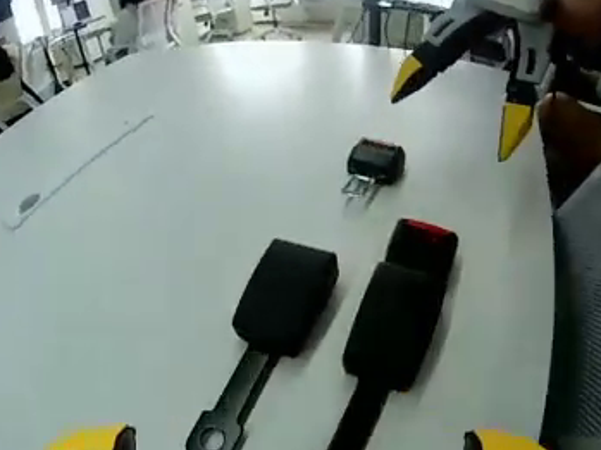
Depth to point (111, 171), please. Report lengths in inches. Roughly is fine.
About 16in
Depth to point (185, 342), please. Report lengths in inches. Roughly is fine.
About 9in
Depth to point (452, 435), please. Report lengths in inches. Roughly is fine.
About 7in
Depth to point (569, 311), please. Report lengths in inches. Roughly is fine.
About 9in
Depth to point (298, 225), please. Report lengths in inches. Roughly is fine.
About 12in
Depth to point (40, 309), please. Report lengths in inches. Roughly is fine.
About 10in
